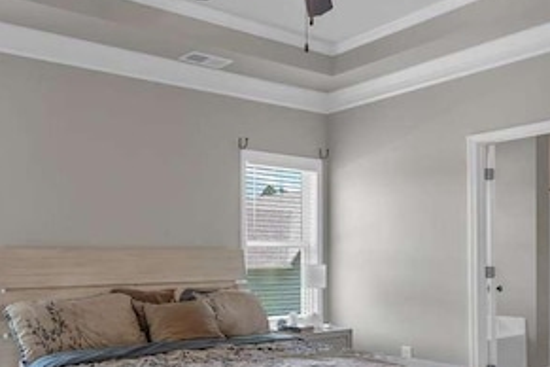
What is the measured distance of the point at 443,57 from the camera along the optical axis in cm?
503

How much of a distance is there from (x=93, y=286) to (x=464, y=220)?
295 centimetres

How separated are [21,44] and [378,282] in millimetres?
3616

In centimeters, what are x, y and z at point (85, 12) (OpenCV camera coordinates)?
(-123, -110, 371)

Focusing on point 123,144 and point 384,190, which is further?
point 384,190

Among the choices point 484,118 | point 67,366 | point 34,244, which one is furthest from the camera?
point 484,118

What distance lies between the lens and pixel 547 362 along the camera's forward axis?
20.0 feet

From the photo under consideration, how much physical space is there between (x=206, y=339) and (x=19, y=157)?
178 centimetres

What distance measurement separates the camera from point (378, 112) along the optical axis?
18.3 ft

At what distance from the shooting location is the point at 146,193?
444 centimetres

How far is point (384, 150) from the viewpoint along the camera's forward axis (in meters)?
5.50

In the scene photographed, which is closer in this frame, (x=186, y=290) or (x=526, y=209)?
(x=186, y=290)

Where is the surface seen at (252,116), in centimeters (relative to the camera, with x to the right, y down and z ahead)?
(-24, -59, 533)

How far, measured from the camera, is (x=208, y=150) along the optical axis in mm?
4932

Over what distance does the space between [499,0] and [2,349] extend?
399 cm

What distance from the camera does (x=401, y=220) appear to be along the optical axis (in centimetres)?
533

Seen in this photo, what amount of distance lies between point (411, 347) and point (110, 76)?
3370mm

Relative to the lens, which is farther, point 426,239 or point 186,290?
point 426,239

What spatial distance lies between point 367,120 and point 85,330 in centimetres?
340

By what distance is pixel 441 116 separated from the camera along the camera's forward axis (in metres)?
5.15

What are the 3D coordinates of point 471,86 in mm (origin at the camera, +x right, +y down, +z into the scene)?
(1467, -722, 4993)

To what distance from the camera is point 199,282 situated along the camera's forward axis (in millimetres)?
4537

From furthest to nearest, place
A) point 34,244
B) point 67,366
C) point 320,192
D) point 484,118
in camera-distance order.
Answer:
1. point 320,192
2. point 484,118
3. point 34,244
4. point 67,366
